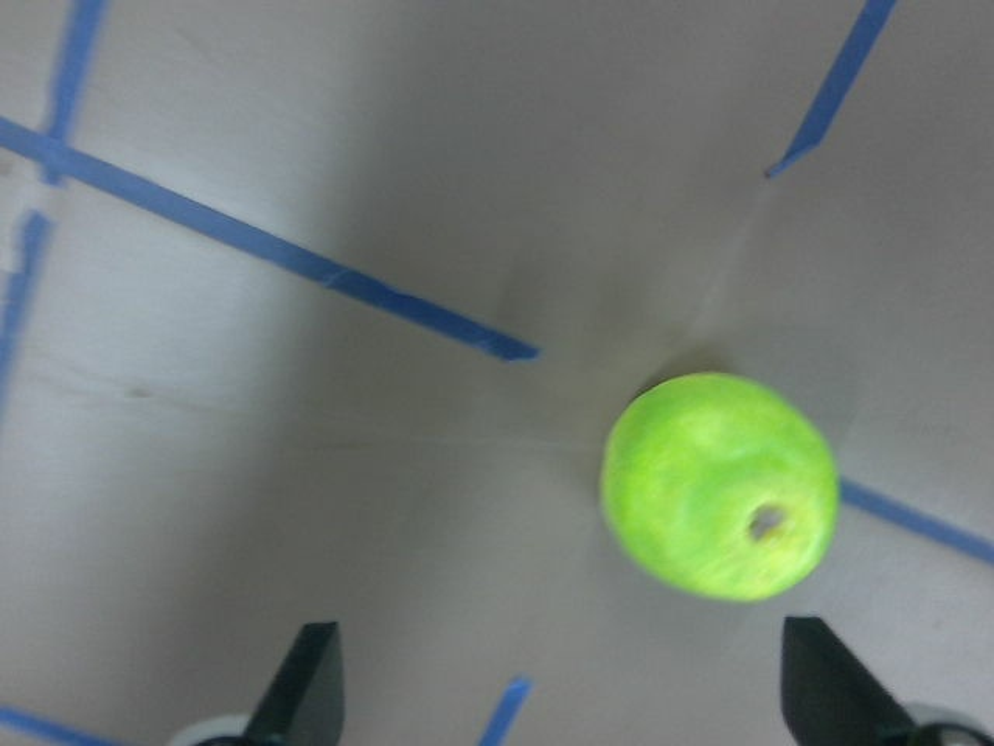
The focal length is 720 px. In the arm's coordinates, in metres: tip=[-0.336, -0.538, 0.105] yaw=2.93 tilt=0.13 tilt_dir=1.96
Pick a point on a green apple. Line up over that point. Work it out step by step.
Green apple: at (719, 481)
Going straight down, the gripper lands at: (509, 446)
Error right in the image ≈ 0.067 m
Error up in the image ≈ 0.002 m
Image right, in the arm's axes = (cos(yaw), sin(yaw)) = (cos(2.93), sin(2.93)) = (-0.978, 0.210)
Image up, in the arm's axes = (-sin(yaw), cos(yaw)) = (-0.210, -0.978)
Move = error right × image right + error up × image up = 0.067 × (-0.978, 0.210) + 0.002 × (-0.210, -0.978) = (-0.066, 0.012) m
New position = tip + move = (-0.336, -0.538) + (-0.066, 0.012) = (-0.402, -0.526) m
Length of the move = √((-0.066)² + 0.012²) = 0.067 m
Already lined up (within 0.02 m)? 0.067 ≥ 0.02, so no
